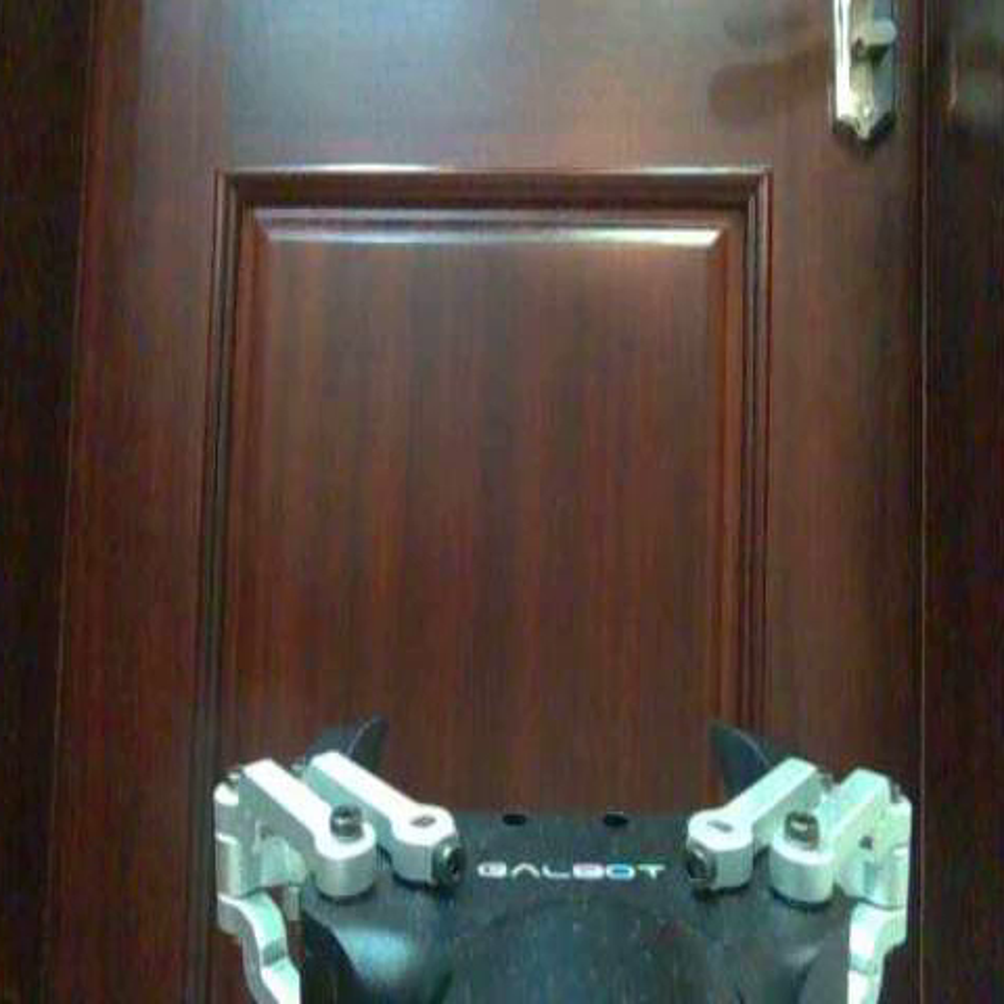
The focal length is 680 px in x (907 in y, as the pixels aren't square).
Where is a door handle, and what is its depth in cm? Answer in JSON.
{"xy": [875, 109], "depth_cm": 52.8}
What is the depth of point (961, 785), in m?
0.46
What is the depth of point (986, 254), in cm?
45.4
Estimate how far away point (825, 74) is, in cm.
54.1
